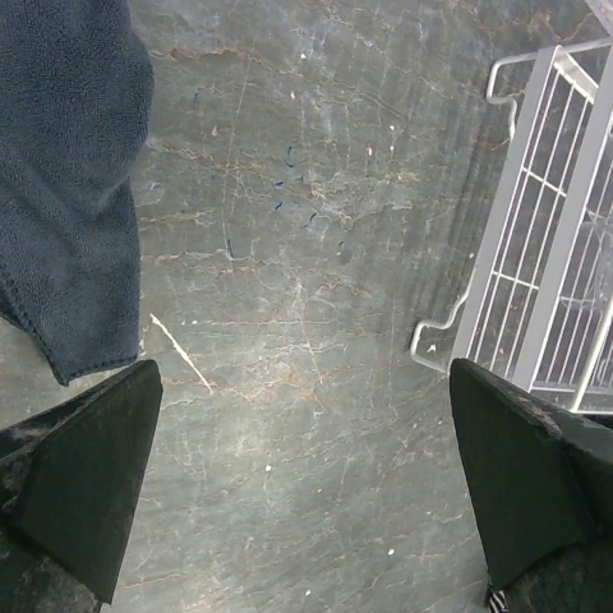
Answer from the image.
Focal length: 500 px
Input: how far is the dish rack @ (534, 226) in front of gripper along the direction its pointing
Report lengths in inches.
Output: 12 in.
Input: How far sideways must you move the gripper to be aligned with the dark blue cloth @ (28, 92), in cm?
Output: Left by 11 cm.
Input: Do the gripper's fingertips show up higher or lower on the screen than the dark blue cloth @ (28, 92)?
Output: Lower.
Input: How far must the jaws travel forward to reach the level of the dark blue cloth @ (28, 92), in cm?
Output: 12 cm.
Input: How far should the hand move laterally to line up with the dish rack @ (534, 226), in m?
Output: Right by 0.23 m.
